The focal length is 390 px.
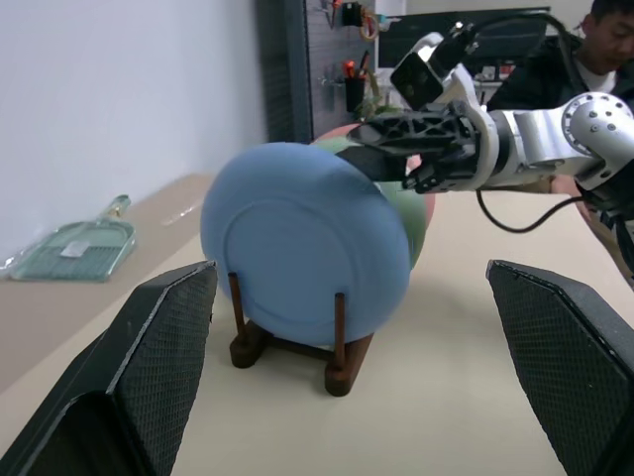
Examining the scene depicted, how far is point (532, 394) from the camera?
8.2cm

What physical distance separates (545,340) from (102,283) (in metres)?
0.549

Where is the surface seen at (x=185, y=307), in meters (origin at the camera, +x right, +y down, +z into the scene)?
(-0.028, 0.014, 0.081)

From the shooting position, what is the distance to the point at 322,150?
0.282 m

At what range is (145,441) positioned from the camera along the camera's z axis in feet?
0.204

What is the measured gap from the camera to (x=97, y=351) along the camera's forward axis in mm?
61

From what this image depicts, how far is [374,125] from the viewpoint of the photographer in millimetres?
249

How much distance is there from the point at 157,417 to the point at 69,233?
68.3 cm

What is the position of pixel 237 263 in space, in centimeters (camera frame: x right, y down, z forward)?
(-6.6, 2.0, 31.7)

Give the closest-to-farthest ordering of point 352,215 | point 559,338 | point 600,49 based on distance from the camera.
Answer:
point 559,338 < point 352,215 < point 600,49

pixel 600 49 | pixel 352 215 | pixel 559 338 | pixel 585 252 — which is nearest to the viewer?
pixel 559 338

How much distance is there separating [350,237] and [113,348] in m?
0.216

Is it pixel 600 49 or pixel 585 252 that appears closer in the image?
pixel 585 252

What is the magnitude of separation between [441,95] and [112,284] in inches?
17.83

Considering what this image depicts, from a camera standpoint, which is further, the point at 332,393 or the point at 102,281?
the point at 102,281

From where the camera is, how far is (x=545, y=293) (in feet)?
0.251

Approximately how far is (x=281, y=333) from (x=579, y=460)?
28.8 centimetres

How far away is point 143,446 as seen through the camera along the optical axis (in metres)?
0.061

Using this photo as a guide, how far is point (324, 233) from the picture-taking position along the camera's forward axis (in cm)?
27.6

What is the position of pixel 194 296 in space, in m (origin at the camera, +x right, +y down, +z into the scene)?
(-0.027, 0.013, 0.086)

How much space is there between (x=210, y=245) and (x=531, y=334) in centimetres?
27.2

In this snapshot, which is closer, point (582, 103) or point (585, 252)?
point (582, 103)

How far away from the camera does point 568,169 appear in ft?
0.978
